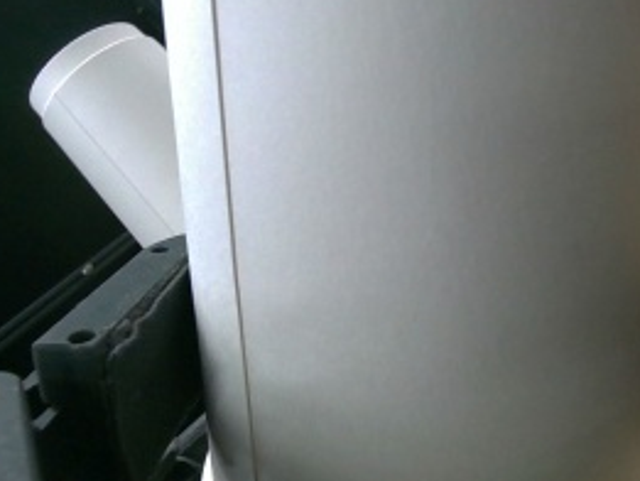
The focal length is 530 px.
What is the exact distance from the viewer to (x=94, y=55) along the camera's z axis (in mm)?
240

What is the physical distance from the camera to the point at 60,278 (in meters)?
1.335

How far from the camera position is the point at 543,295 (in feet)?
0.194

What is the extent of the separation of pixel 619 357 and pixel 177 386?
6.1cm

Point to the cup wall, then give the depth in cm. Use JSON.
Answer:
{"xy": [447, 224], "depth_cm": 5.8}

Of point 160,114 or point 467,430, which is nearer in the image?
point 467,430

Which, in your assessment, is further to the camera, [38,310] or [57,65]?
[38,310]

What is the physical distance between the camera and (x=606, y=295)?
61 millimetres

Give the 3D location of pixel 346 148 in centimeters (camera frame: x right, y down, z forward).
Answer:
(0.3, -1.0, 5.9)

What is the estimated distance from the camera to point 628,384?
0.065 metres

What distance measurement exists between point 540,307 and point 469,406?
1.4 centimetres

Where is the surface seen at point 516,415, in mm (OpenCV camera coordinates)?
(24, 21, 63)

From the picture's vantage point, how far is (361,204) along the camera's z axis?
6.0cm

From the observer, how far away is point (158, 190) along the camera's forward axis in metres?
0.235

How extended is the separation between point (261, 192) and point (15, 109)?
1648 mm

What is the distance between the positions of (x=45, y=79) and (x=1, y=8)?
168.0cm

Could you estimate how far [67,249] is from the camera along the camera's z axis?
1.373 meters

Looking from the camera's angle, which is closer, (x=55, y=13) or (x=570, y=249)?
(x=570, y=249)
